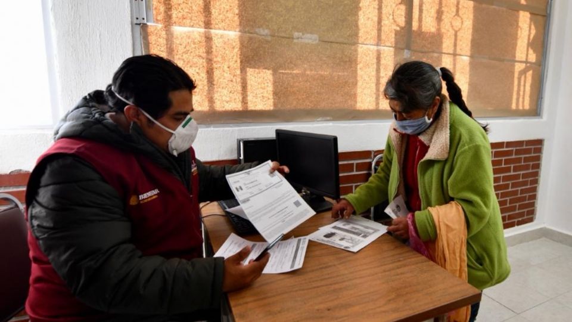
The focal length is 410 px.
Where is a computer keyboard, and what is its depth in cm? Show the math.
Position in the image: (236, 219)
Edges: (222, 200), (250, 234)
Size in pixels = √((250 - 222)² + (234 - 200)²) = 44 px
Real size ≈ 16.0 cm
Distance from the camera = focal length × real size / size in pixels = 410 × 16.0 / 44 = 149.1 cm
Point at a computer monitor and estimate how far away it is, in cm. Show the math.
Position in the image: (310, 165)
Edges: (292, 130), (331, 207)
Size in pixels = √((331 - 292)² + (207 - 130)²) = 86 px
Real size ≈ 35.4 cm
Distance from the camera = focal length × real size / size in pixels = 410 × 35.4 / 86 = 168.8 cm
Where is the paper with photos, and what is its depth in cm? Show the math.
Position in the image: (349, 233)
Edges: (308, 237), (386, 229)
Size in pixels = √((386 - 308)² + (237 - 229)²) = 78 px
Real size ≈ 27.3 cm
Distance from the camera = focal length × real size / size in pixels = 410 × 27.3 / 78 = 143.5 cm
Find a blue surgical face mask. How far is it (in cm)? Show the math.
Position in the image: (412, 124)
Edges: (395, 125), (430, 124)
Size in pixels = √((430 - 395)² + (125 - 124)²) = 35 px
Real size ≈ 11.8 cm
Distance from the camera = focal length × real size / size in pixels = 410 × 11.8 / 35 = 138.2 cm
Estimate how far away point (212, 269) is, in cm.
102.8
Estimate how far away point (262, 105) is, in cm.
199.9
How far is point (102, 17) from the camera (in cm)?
164.0
